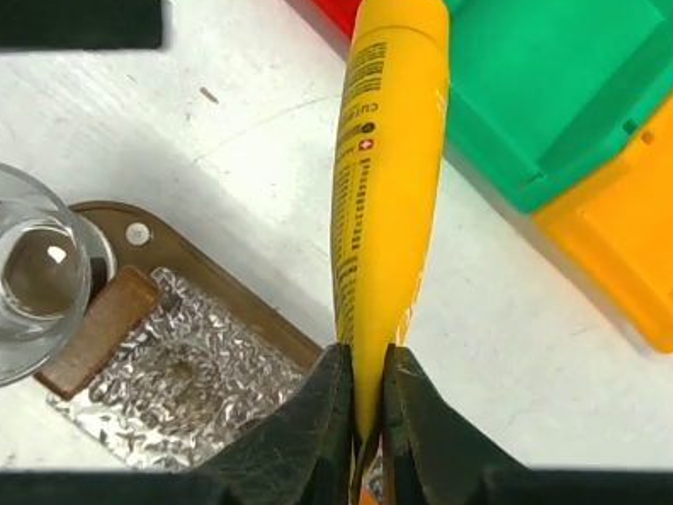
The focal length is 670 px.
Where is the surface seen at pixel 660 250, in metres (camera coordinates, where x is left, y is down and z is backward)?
(-0.207, -0.001, -0.415)

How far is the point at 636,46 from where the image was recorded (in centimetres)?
41.9

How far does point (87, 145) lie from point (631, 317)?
327 mm

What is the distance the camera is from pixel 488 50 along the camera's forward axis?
1.332 ft

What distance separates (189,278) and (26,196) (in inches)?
4.16

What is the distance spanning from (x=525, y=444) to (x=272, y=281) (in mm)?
186

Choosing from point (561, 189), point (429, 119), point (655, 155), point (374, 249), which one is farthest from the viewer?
point (655, 155)

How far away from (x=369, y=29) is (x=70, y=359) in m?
0.181

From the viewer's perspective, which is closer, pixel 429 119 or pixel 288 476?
pixel 288 476

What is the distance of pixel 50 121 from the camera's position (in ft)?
1.245

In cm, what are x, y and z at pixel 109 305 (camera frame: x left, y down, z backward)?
(9.2, 2.2, -27.8)

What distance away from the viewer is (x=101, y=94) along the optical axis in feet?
1.256

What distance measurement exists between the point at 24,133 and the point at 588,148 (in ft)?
0.996

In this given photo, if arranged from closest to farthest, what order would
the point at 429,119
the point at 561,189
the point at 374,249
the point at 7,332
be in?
the point at 374,249
the point at 429,119
the point at 7,332
the point at 561,189

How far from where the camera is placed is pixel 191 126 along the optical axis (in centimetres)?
38.8

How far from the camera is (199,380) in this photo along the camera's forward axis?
0.961 feet

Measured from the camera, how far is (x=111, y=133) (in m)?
0.383

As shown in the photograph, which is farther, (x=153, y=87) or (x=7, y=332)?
(x=153, y=87)

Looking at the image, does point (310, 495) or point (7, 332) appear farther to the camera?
point (7, 332)

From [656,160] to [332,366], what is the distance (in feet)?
1.200

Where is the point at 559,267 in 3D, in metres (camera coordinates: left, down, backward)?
(-0.140, 0.010, -0.411)

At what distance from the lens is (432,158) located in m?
0.163

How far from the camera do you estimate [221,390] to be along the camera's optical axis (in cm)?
29.5
